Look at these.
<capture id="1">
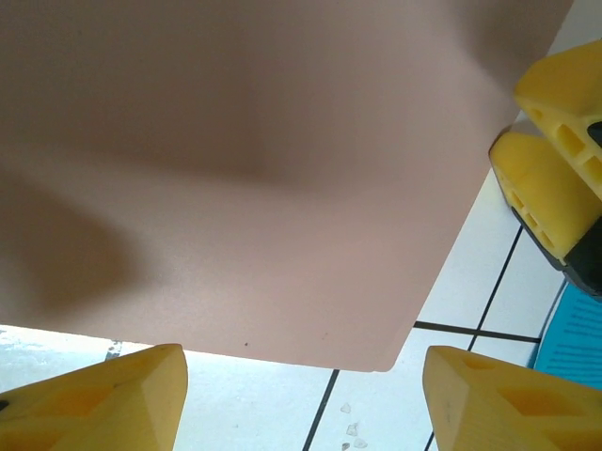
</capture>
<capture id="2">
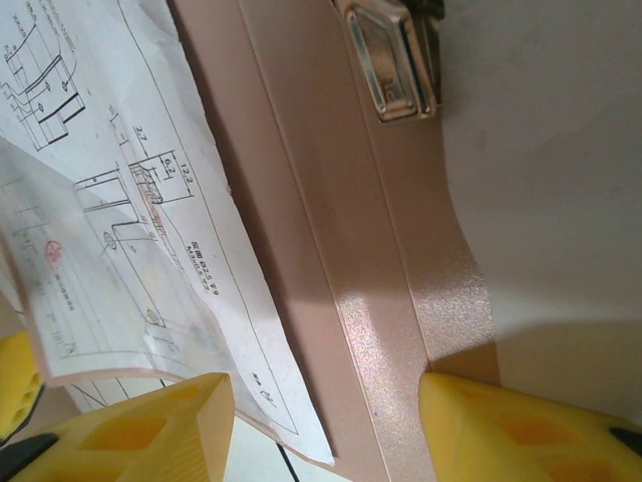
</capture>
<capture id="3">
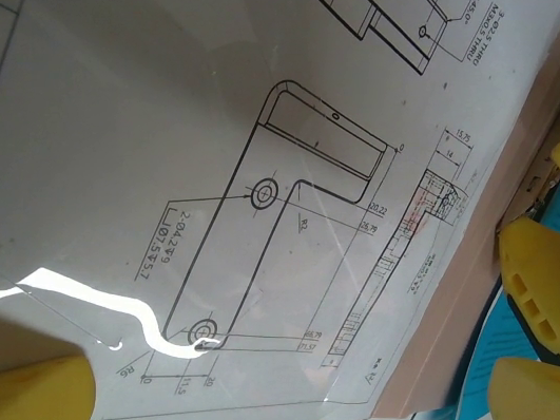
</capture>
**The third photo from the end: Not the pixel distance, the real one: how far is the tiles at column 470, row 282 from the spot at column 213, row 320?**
Roughly 14.6 centimeters.

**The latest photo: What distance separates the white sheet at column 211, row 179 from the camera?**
9.3 centimeters from the camera.

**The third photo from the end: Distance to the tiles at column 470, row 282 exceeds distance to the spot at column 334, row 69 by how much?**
Around 7.5 centimeters, I think.

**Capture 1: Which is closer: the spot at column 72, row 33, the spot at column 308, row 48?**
Pretty sure it's the spot at column 72, row 33.

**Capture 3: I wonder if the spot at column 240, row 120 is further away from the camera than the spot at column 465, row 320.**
No

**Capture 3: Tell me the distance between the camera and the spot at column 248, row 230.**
10.5 centimeters or so.

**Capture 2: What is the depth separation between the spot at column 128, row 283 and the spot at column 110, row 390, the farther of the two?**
Roughly 16.2 centimeters.

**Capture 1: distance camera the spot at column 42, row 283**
The camera is 10.8 centimeters from the spot at column 42, row 283.

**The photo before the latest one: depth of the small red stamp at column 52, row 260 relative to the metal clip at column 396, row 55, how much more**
The small red stamp at column 52, row 260 sits 17.5 centimeters further back.

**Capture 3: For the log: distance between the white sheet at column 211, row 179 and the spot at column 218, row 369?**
About 5.8 centimeters, straight-line.

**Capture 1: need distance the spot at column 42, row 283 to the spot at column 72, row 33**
About 7.0 centimeters apart.

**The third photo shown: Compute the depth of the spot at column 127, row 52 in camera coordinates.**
7.3 centimeters.

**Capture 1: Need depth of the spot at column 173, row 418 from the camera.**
8.6 centimeters from the camera.

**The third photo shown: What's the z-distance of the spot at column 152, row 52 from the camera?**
That's 7.6 centimeters.

